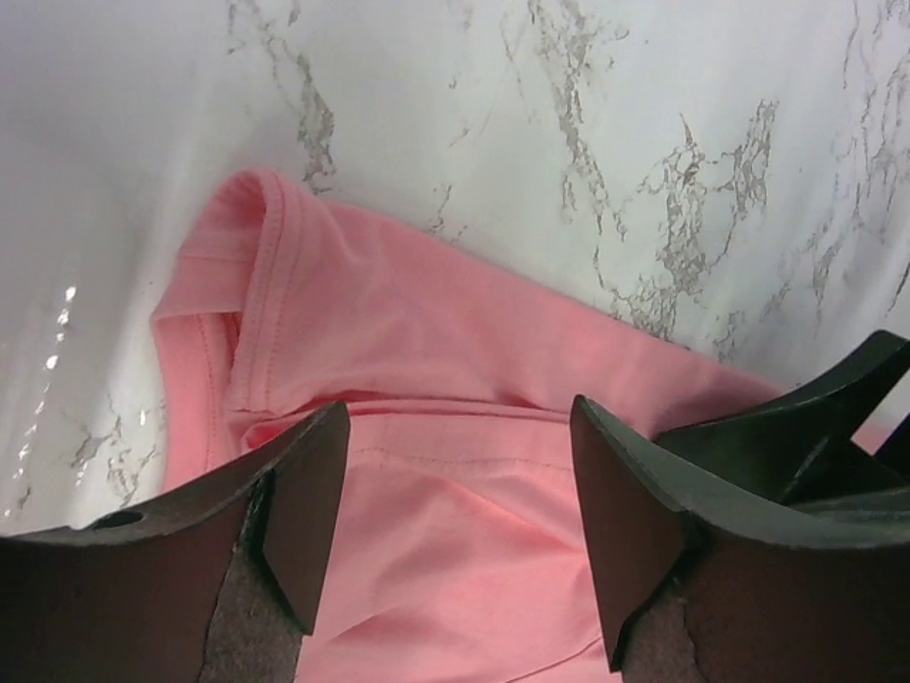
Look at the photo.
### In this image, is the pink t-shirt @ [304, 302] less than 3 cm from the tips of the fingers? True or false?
False.

